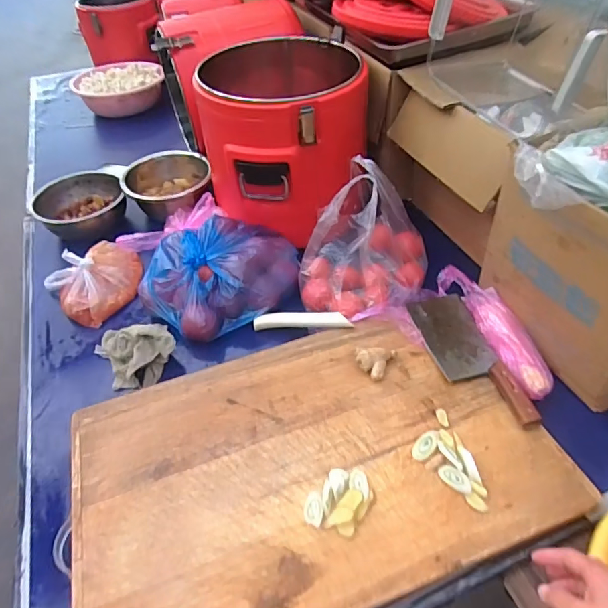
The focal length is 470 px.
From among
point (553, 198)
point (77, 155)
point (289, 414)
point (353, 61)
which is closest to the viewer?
point (553, 198)

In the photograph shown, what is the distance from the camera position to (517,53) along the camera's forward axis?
104.6 centimetres

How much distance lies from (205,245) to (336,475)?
1.716 ft

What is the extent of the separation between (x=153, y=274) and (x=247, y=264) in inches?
7.74

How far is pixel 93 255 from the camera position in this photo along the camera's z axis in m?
1.04

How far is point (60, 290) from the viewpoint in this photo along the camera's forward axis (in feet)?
3.41

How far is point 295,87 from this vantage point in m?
1.14

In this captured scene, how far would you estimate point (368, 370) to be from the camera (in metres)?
0.81

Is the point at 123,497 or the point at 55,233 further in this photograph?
the point at 55,233

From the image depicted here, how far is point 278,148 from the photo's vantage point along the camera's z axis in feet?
3.03

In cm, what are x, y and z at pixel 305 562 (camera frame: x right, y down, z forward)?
(0.2, 33.5, 61.2)

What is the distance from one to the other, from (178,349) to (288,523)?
41.7cm

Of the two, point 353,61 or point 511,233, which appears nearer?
point 511,233

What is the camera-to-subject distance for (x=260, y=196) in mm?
1016

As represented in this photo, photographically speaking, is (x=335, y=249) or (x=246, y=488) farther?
(x=335, y=249)

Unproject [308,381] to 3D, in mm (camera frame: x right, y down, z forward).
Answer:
(8, 134, 817)

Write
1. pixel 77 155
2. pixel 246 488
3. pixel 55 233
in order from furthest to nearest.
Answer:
pixel 77 155, pixel 55 233, pixel 246 488

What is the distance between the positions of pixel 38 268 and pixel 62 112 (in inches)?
38.97

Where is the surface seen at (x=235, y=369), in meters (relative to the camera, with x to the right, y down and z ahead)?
(-0.123, 0.118, 0.849)

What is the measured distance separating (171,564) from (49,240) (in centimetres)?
91.4

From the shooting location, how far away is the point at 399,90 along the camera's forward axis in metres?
1.00

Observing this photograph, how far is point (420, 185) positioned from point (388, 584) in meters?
0.80

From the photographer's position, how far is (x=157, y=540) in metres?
0.65
